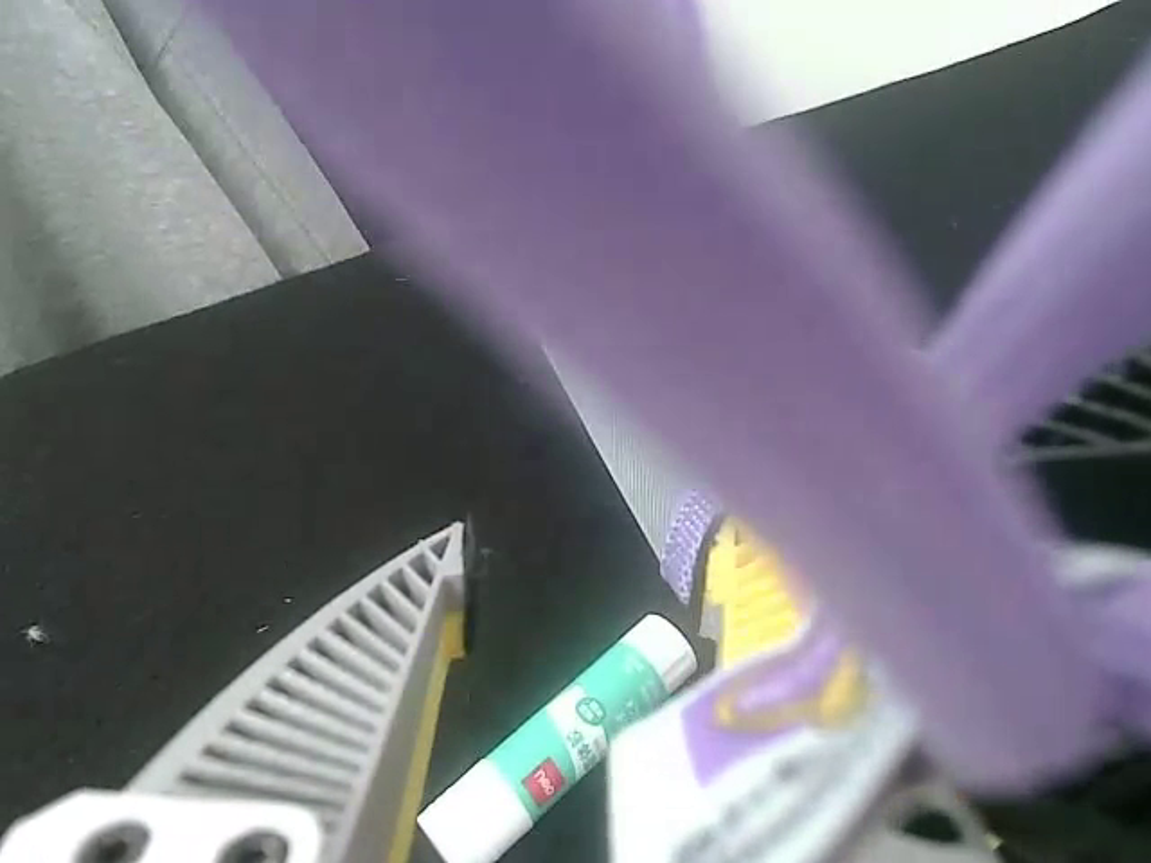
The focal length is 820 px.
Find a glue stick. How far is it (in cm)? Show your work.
Position in the image: (477, 818)
Edges: (534, 714), (585, 772)
Span in pixels = √((585 - 534)² + (772 - 714)²) = 77 px
Real span ≈ 1.9 cm
Depth = focal length × real span / span in pixels = 820 × 1.9 / 77 = 20.2 cm
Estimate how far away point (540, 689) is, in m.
0.240
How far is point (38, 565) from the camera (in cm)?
31.4
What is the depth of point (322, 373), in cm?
39.3
